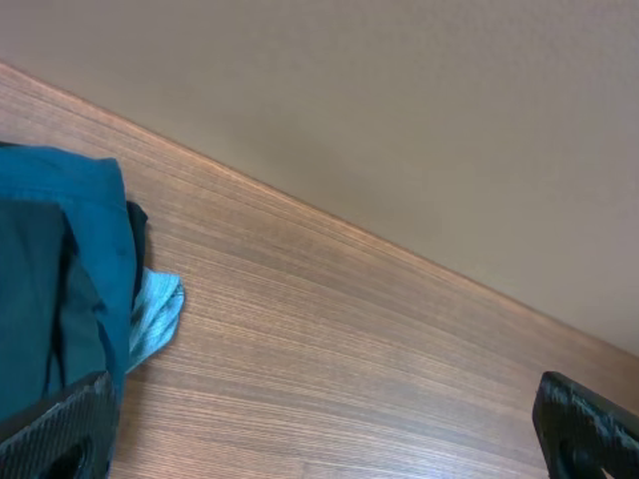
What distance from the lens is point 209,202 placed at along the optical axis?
0.473 meters

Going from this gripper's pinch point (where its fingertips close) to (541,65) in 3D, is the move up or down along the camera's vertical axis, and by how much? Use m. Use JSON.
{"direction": "up", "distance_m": 0.164}

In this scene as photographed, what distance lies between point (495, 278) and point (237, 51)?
0.460m

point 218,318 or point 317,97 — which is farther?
point 218,318

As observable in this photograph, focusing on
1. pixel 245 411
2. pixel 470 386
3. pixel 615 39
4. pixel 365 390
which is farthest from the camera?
pixel 470 386

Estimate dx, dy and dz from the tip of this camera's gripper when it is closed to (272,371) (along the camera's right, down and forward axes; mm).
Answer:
(-48, 98, 335)

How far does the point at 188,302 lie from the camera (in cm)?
41.8

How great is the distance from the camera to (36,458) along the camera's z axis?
7.1cm

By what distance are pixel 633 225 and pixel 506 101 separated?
0.773 ft

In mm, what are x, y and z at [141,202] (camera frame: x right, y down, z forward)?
(-178, -37, 436)

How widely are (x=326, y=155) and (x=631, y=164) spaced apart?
0.285 metres

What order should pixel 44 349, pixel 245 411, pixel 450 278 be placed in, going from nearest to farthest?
pixel 44 349, pixel 245 411, pixel 450 278

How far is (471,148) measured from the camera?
40.4cm

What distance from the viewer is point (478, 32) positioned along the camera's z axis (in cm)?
30.5

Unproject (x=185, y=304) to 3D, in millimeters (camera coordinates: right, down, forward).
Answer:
(-128, 62, 416)

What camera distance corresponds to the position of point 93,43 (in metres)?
0.379

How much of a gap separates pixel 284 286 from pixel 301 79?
218 mm

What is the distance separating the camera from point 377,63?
0.343 metres

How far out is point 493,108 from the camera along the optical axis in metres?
0.359

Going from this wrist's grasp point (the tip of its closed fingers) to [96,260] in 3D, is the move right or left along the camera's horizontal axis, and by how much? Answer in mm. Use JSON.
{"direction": "left", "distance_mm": 158}

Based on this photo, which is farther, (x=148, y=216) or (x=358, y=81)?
(x=148, y=216)

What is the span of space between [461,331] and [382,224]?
7.35 inches

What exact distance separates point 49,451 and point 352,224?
495 millimetres

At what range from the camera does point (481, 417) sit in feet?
1.766

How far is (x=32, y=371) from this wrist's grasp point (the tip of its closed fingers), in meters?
0.228

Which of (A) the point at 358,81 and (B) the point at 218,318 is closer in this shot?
(A) the point at 358,81

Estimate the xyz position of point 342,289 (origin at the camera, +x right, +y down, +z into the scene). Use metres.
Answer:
(0.028, 0.059, 0.512)
